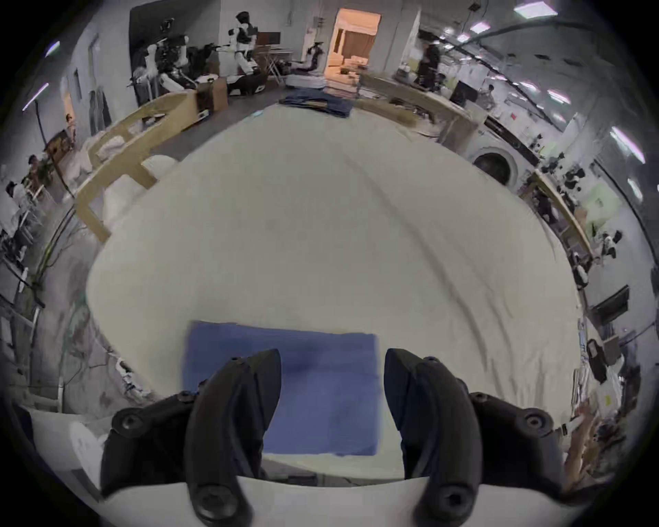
[INFO] Distance (point (206, 234), the worktop at pixel (320, 200)) (cm): 21
[INFO] the worktop at pixel (320, 200) depth estimate (cm): 36
[INFO] estimated depth of point (421, 237) (cm): 36
[INFO] measured depth of point (462, 285) (cm): 33
[INFO] point (211, 171) depth (cm): 35
[INFO] point (189, 235) observed depth (cm): 27
[INFO] lens-to-point (206, 234) distance (cm): 28
[INFO] point (415, 116) camera distance (cm): 137
